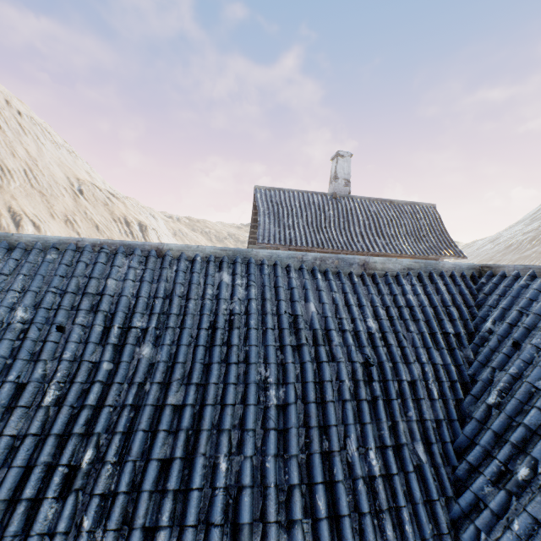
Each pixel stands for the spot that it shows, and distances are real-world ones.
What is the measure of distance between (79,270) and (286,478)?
3.15m

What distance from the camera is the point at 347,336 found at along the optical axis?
3287 millimetres

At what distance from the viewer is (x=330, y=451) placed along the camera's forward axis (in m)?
2.61

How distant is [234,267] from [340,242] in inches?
369

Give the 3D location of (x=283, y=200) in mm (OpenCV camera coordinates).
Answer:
(653, -3474, 13477)

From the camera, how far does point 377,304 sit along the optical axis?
365cm

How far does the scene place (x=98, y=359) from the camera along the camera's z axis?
2.77m

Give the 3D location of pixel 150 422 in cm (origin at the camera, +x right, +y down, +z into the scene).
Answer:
(-112, 142, 254)

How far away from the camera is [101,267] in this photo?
330cm

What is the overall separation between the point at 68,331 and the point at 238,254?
2087mm

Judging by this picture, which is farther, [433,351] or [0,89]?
[0,89]

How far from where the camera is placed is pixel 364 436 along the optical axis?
8.95 feet

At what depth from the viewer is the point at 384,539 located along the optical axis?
2.26 metres

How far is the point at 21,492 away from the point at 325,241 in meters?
11.3

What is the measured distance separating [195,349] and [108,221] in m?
68.4

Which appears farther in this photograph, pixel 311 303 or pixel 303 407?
pixel 311 303

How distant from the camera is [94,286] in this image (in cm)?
314

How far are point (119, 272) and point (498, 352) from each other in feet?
15.3

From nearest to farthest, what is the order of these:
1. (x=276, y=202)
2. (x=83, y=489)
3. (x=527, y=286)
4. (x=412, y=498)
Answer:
1. (x=83, y=489)
2. (x=412, y=498)
3. (x=527, y=286)
4. (x=276, y=202)

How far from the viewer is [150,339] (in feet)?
9.57

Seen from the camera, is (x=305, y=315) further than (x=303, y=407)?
Yes

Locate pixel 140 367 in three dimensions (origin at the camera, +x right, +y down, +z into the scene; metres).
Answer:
(-1.32, 0.99, 2.76)

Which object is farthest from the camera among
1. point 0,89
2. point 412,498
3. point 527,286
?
point 0,89
